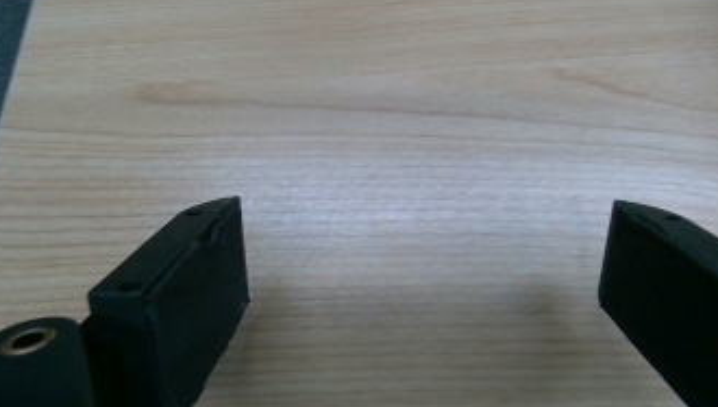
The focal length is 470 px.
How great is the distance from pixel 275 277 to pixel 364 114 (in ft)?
0.166

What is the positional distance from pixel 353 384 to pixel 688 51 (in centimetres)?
13.6

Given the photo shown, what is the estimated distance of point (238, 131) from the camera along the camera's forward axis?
0.429 ft

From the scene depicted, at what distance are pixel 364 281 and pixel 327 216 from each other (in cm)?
1.9

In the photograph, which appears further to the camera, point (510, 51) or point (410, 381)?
point (510, 51)

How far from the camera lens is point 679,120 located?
128 millimetres

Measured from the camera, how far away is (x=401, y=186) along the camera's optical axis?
0.124 m

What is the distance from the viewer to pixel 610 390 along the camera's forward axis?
106mm

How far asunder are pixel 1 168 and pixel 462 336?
0.130m

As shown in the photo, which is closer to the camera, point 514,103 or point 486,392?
point 486,392

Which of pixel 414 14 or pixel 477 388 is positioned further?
pixel 414 14

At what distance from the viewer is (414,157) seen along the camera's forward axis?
0.127 metres

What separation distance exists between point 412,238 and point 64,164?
96 millimetres

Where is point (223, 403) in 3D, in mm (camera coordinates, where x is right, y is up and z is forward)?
(-31, -46, 109)

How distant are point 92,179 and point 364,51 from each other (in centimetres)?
8.3

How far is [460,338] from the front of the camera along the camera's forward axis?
111mm

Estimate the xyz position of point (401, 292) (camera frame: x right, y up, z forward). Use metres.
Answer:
(0.010, -0.022, 0.115)

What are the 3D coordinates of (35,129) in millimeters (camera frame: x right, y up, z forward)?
(-90, 21, 134)

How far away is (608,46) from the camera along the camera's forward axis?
0.451 ft

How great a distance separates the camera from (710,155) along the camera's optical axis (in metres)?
0.124

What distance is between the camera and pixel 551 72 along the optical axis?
135mm
